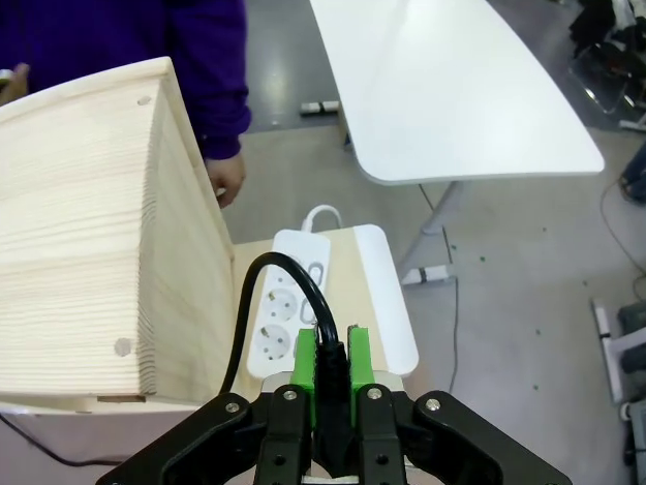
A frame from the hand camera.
- farther from viewpoint the spot at (x=517, y=11) vs the white power strip at (x=284, y=309): spot at (x=517, y=11)
- farther from viewpoint the white table at (x=458, y=87) vs the spot at (x=162, y=281): white table at (x=458, y=87)
- farther from viewpoint the spot at (x=176, y=87) vs the spot at (x=521, y=202): spot at (x=521, y=202)
- farther from viewpoint the spot at (x=428, y=18) vs the spot at (x=614, y=121): spot at (x=614, y=121)
- depth of the spot at (x=216, y=215) (centimeters): 36.6
